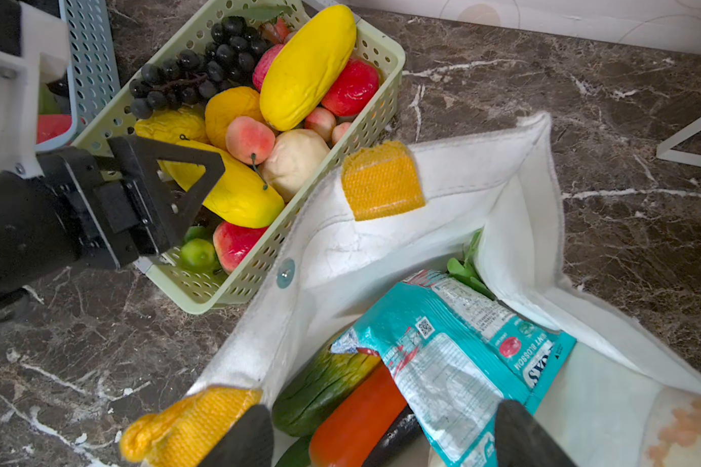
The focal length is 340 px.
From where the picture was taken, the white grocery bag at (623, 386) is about 17.7 centimetres away.
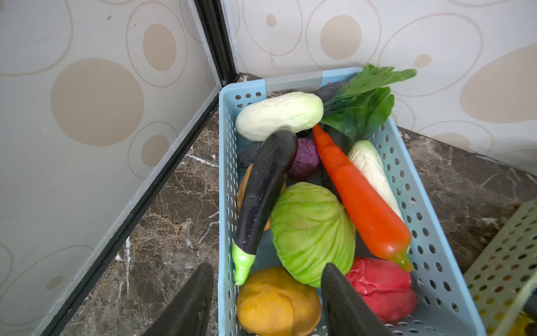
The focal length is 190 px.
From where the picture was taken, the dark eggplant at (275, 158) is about 20.5 centimetres away.
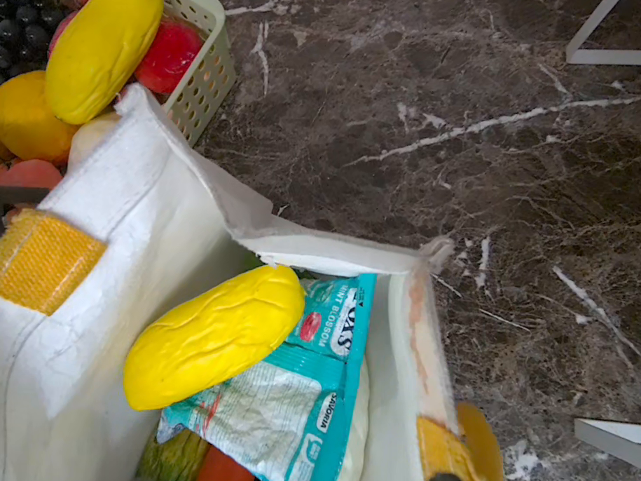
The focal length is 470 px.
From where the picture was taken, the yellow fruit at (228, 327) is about 26.4 centimetres away.
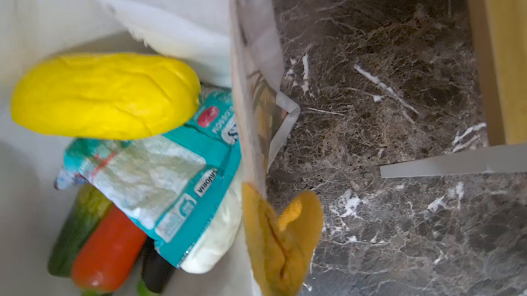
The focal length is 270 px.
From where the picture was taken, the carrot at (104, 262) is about 21.0 centimetres away.
